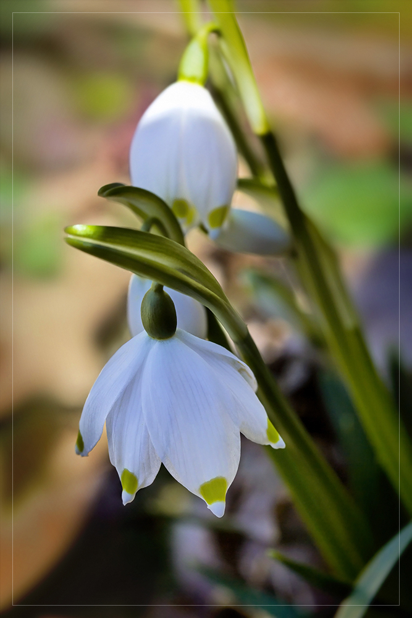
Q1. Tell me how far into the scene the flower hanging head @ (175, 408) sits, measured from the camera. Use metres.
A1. 0.074 metres

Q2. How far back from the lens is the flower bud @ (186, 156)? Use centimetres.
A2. 9.1 centimetres

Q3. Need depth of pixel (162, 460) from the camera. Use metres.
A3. 0.075 metres

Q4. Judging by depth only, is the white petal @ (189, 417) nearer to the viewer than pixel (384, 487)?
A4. yes

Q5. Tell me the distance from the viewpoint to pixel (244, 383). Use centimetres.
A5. 7.6 centimetres

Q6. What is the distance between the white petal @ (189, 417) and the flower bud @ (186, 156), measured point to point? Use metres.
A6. 0.038 metres

